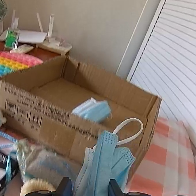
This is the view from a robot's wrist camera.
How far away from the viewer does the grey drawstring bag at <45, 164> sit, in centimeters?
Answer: About 26.1 cm
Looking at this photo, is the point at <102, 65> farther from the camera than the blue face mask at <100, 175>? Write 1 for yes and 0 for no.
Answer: 1
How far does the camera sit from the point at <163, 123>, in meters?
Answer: About 0.537 m
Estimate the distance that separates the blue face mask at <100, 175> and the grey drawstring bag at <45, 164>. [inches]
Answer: About 5.7 in
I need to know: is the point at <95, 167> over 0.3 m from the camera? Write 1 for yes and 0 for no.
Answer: 0
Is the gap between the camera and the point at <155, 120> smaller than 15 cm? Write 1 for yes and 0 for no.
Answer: 0
